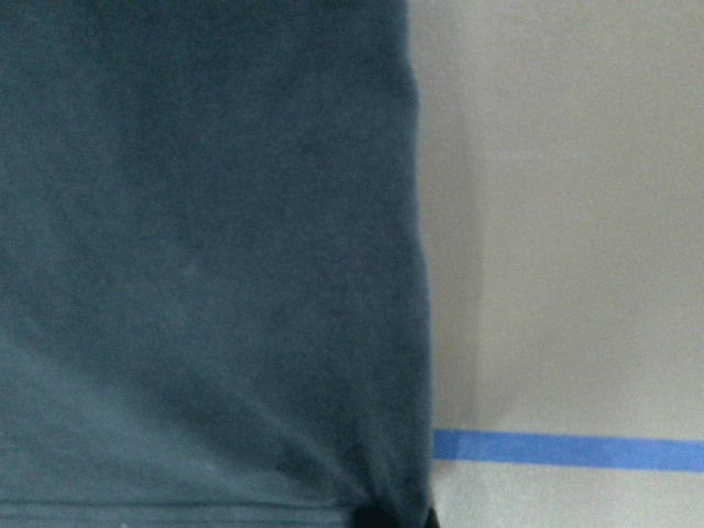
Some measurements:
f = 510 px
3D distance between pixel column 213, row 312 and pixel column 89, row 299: 3.2 centimeters
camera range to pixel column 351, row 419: 13.3 centimeters
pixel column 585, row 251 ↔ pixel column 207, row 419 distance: 10.5 centimeters
